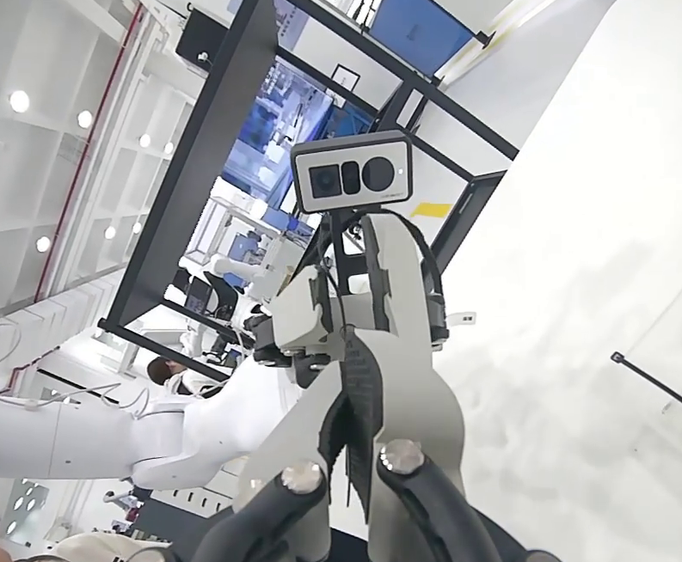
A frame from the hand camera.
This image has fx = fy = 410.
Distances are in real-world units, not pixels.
Prompt: How distant is the spot at pixel (150, 47) from the spot at pixel (58, 186)?
Response: 142 centimeters

Prompt: The spot at pixel (64, 48) or the spot at pixel (589, 335), farther from camera?
Response: the spot at pixel (64, 48)

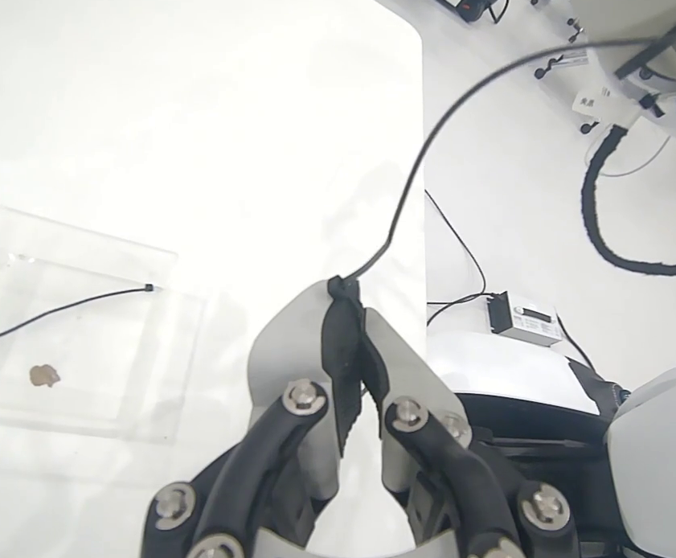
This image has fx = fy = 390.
Prompt: How distant is the small brown scrap at (44, 373) from the spot at pixel (313, 75)?
Response: 35 centimeters

Prompt: The spot at pixel (219, 369) or the spot at pixel (401, 469), farther from camera?
Response: the spot at pixel (219, 369)

